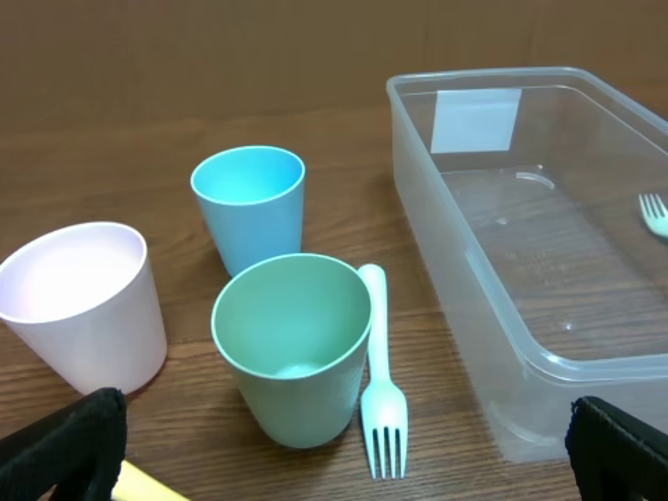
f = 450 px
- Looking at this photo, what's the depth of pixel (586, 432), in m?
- 0.087 m
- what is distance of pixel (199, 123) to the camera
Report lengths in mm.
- 576 mm
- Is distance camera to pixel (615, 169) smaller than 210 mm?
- nope
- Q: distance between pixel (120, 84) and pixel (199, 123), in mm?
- 99 mm
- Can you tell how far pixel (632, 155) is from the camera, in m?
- 0.352 m
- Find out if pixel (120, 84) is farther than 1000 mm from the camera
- nope
